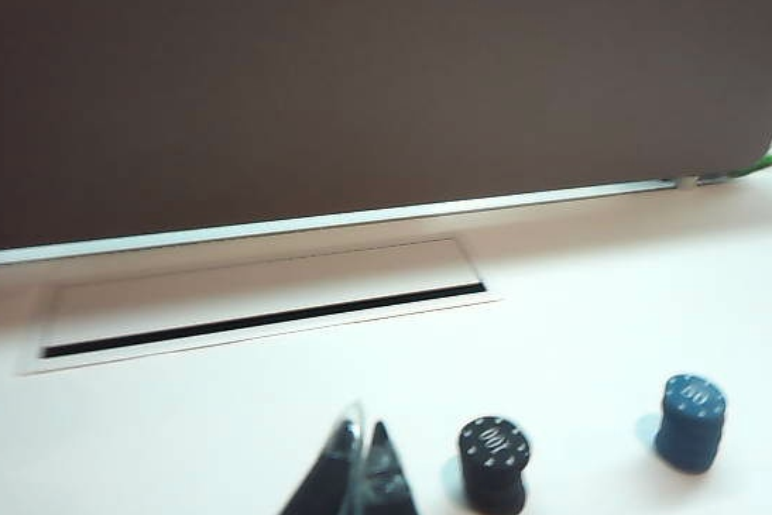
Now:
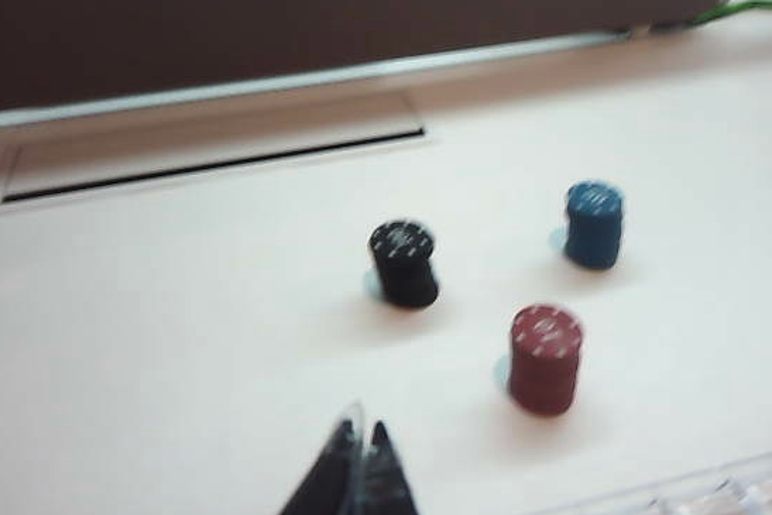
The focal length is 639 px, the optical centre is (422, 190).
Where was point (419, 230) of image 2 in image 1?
[515, 430]
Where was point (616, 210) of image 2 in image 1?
[720, 412]
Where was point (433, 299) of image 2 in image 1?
[521, 509]
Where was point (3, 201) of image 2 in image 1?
[40, 355]
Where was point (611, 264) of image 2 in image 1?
[708, 467]
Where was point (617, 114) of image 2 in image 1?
[680, 275]
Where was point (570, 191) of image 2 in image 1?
[668, 384]
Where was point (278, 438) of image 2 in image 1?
out of view
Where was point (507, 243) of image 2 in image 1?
[591, 433]
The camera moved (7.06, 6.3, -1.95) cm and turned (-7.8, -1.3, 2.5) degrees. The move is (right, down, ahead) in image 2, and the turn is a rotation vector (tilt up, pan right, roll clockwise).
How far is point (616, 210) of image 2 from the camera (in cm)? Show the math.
Same point in image 1: (720, 412)
Lens distortion: small
Without the rotation = (720, 412) rotated by (7.8, 1.3, -2.5) degrees = (734, 307)
Shift in x = 734 − 616 = 118 px
Pixels from centre = 734 − 422 = 312 px
Depth = (focal length × move right − pixels from centre × move ahead) ÷ shift = (639 × 7.06 − 312 × (-1.95)) ÷ 118 = (4511.34 − (-608.4)) ÷ 118 = 5119.74 ÷ 118 = 43.4 cm
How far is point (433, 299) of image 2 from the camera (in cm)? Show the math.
Same point in image 1: (521, 509)
Lens distortion: small
Without the rotation = (521, 509) rotated by (7.8, 1.3, -2.5) degrees = (541, 403)
Shift in x = 541 − 433 = 108 px
Pixels from centre = 541 − 422 = 119 px
Depth = (focal length × move right − pixels from centre × move ahead) ÷ shift = (639 × 7.06 − 119 × (-1.95)) ÷ 108 = (4511.34 − (-232.05)) ÷ 108 = 4743.39 ÷ 108 = 43.9 cm
